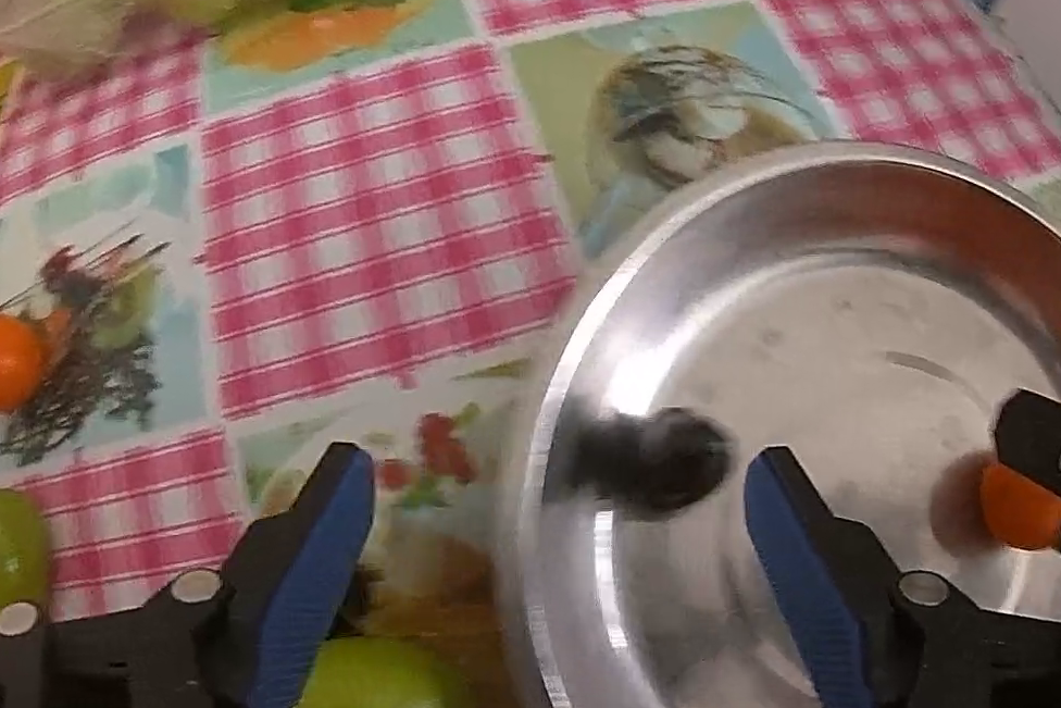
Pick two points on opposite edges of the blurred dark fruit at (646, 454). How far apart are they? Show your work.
Actual size ~ 2.9 cm
Edge pixels: (642, 416), (653, 518)
Size in pixels = sqrt((653 - 642)**2 + (518 - 416)**2) = 103 px
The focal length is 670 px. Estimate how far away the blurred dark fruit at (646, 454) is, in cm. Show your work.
Depth = focal length * actual size / size in pixels = 670 * 2.9 / 103 = 18.9 cm
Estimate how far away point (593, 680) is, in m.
0.14
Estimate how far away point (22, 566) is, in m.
0.14
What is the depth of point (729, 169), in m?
0.19
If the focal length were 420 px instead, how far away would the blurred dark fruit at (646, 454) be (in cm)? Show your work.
Depth = focal length * actual size / size in pixels = 420 * 2.9 / 103 = 11.8 cm
